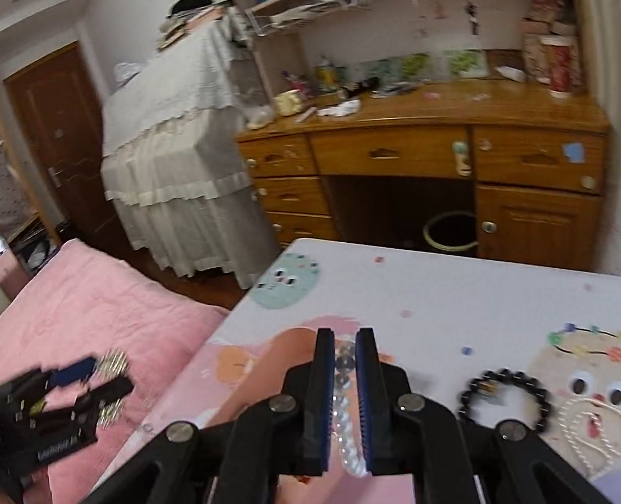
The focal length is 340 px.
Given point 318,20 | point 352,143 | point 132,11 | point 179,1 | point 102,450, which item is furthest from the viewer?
point 132,11

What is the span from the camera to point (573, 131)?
0.52 m

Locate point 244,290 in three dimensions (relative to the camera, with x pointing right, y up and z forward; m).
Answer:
(-0.334, -0.193, 1.640)

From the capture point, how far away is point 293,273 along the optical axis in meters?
0.52

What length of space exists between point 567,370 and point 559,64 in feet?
2.60

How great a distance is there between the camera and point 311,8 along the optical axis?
0.86 m

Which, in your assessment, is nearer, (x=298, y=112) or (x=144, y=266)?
(x=298, y=112)

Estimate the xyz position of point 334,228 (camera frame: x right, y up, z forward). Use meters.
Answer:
(0.086, 0.083, 1.193)

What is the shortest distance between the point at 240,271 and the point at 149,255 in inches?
51.22

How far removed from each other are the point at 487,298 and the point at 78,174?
353.2 centimetres

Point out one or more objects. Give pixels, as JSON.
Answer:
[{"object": "clear beaded strand", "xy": [349, 431]}]

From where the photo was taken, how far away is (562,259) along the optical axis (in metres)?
0.72

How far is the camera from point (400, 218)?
1.49 m

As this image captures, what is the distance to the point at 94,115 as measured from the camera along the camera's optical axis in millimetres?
2664

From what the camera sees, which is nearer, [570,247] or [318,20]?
[570,247]

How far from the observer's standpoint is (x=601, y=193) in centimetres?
55.1

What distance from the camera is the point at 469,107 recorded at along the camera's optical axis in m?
0.71

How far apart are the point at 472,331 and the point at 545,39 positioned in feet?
2.65
